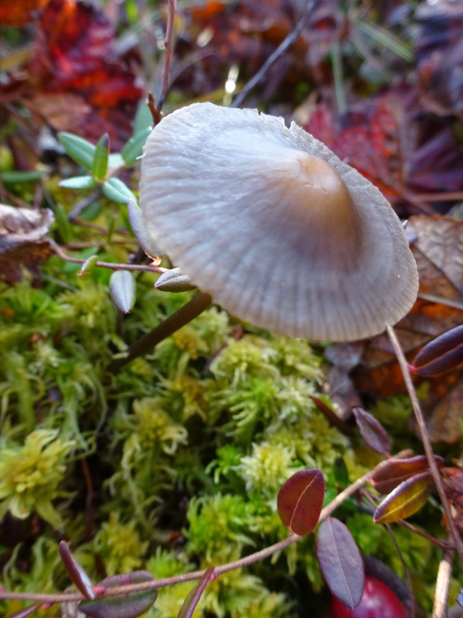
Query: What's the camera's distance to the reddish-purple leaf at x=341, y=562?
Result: 6.5 centimeters
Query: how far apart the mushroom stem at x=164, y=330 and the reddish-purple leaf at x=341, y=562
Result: 3.8 centimeters
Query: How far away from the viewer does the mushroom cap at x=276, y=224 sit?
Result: 5.9 centimeters
